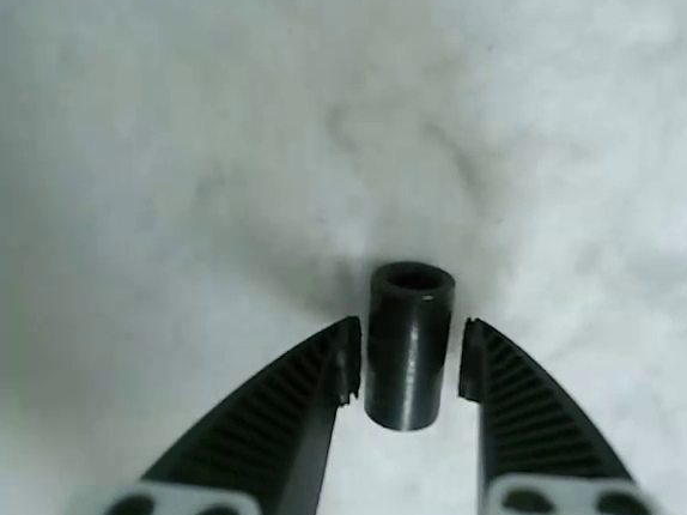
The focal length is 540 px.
The real width of the short black cylindrical sleeve is roughly 2.0 cm.
Lengthwise, the short black cylindrical sleeve comes in at around 4.4 cm.
